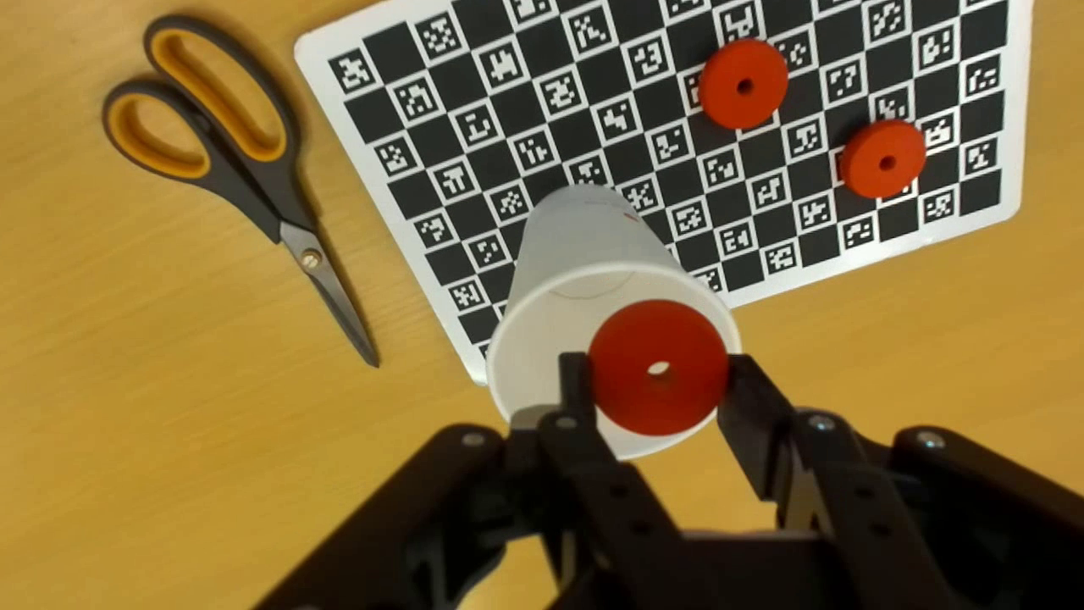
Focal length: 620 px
The orange token at <743, 79> is approximately 1.5 inches in width.
The direct distance between the white cup at <596, 265> and the orange token at <743, 79> works out to 5.8 inches.
Out of the white cup at <596, 265> and the checkered board at <498, 100>, closest to the camera is the white cup.
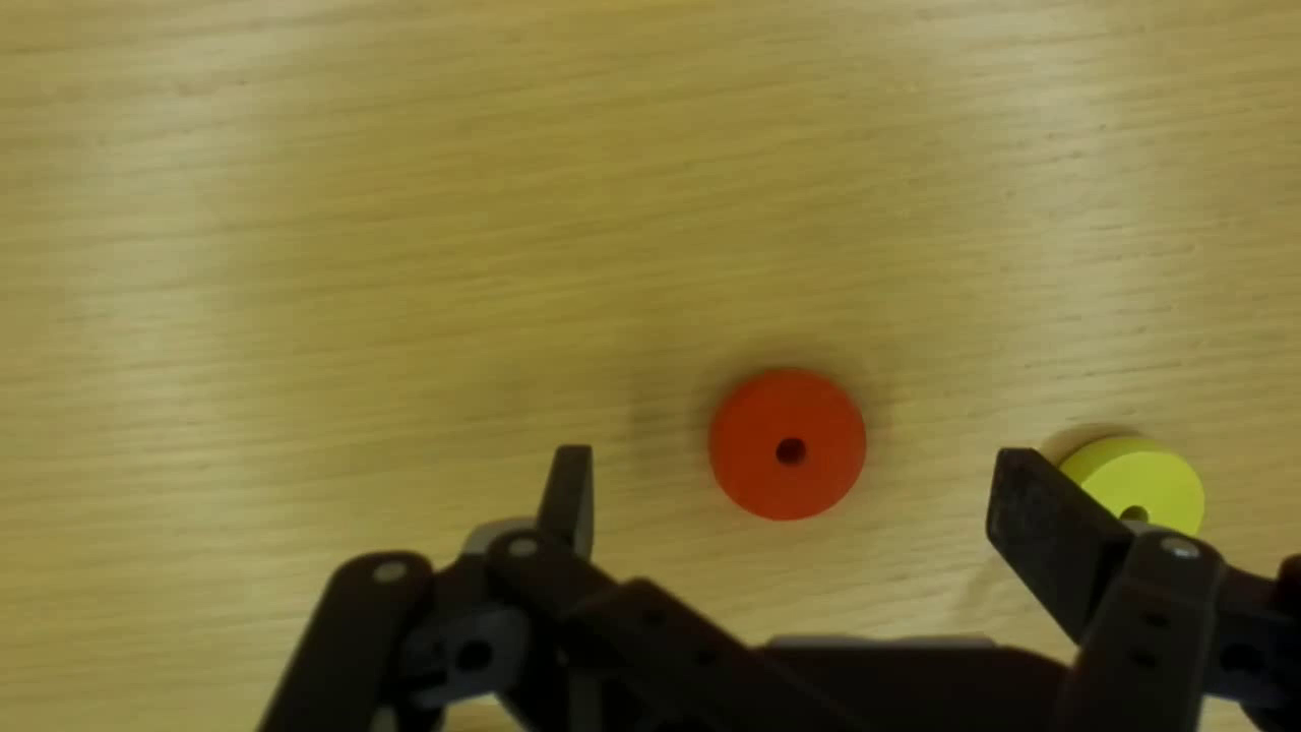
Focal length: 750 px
The direct distance between the orange token at <788, 435> and the yellow token at <1126, 471> works out to 3.3 inches.
